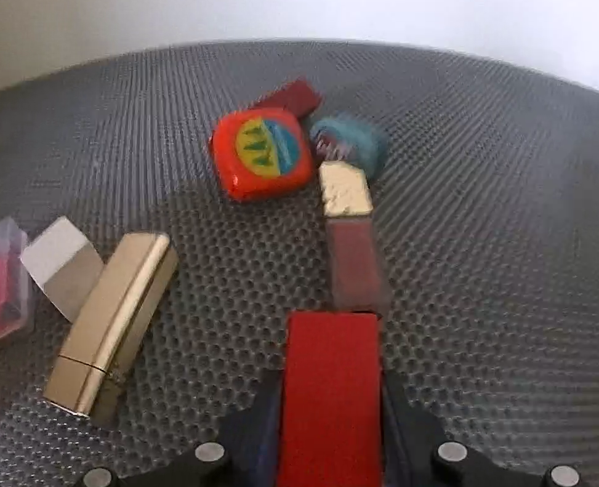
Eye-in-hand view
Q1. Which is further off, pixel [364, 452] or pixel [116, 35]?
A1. Pixel [116, 35] is further away.

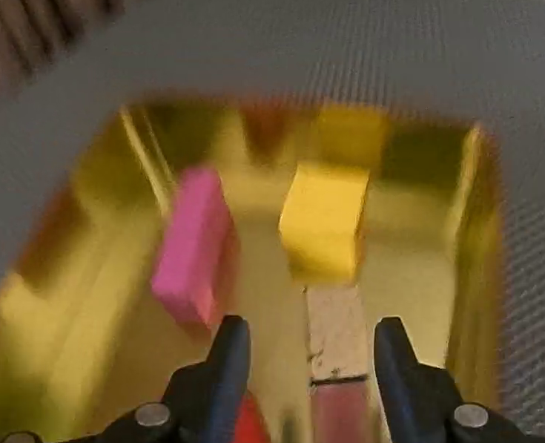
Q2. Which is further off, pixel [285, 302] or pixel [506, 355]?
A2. Pixel [285, 302] is further away.

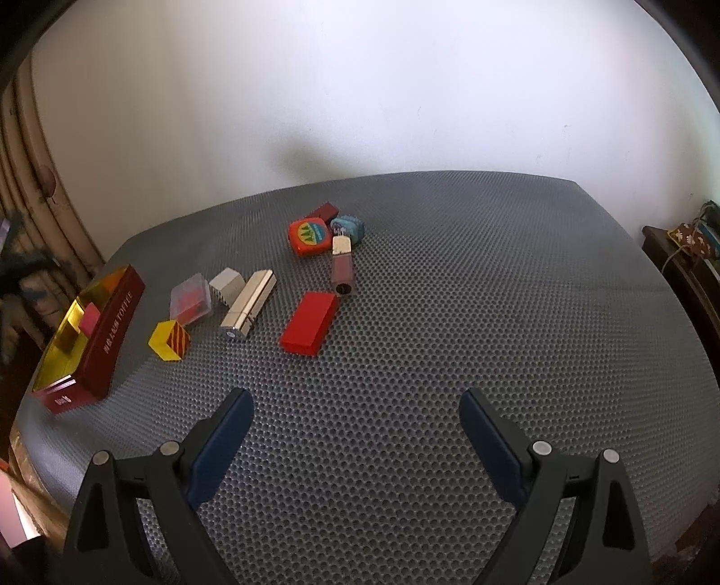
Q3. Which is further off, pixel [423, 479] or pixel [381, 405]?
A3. Pixel [381, 405] is further away.

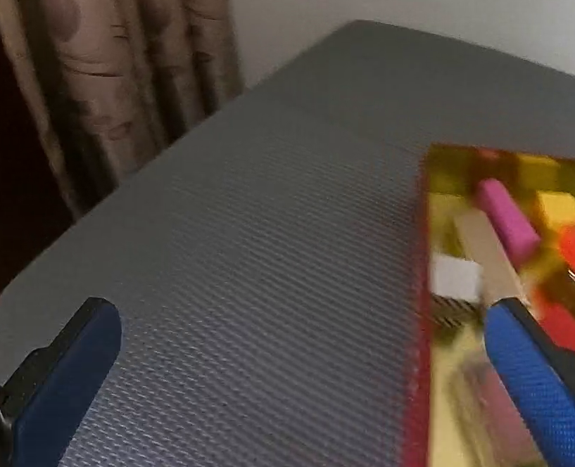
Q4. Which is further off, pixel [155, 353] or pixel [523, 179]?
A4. Pixel [523, 179] is further away.

